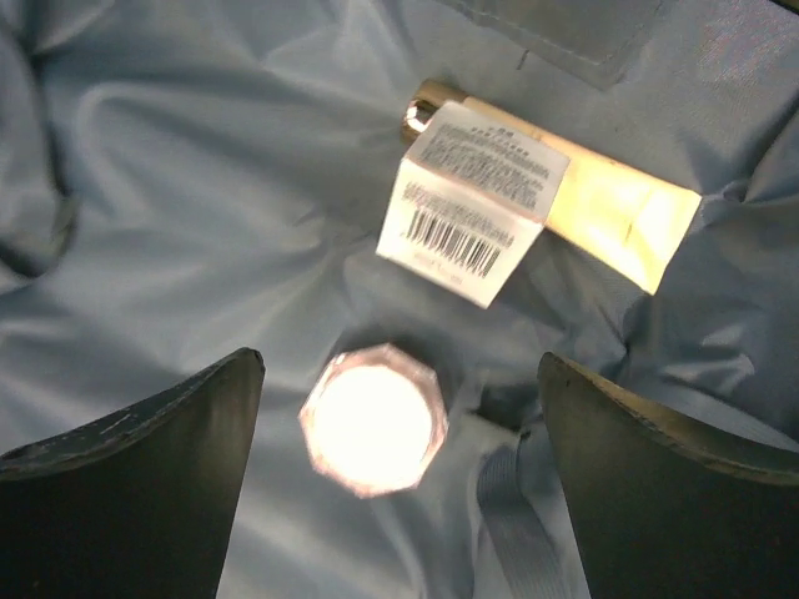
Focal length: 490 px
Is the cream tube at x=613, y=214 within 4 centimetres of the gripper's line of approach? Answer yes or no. No.
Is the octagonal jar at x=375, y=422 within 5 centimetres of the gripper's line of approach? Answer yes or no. No.
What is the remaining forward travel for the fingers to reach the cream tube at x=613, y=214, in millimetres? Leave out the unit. 95
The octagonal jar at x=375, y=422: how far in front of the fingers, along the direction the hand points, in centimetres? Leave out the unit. 2.0
